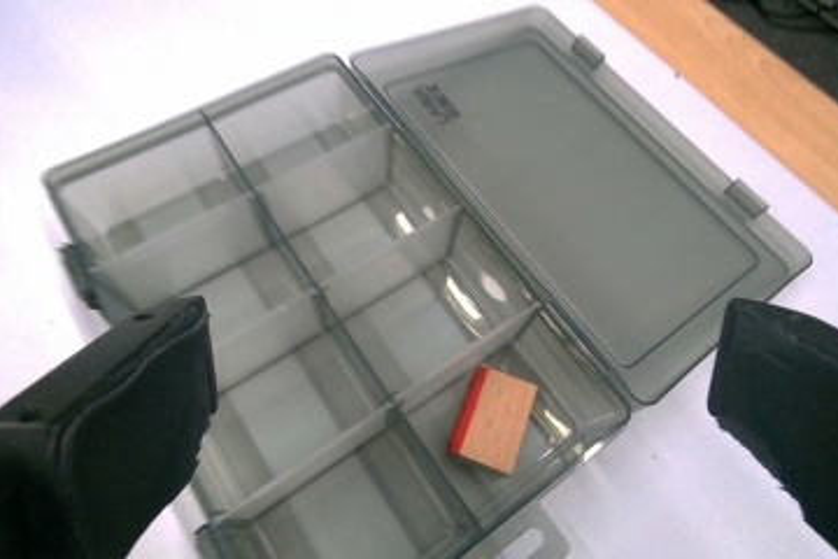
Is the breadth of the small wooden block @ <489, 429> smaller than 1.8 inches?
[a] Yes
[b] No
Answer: a
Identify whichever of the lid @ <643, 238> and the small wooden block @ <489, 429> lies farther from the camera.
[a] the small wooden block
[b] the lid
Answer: b
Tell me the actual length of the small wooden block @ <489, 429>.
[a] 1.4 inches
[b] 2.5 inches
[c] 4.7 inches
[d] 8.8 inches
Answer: a
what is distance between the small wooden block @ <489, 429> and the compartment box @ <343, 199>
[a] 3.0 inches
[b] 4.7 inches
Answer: b
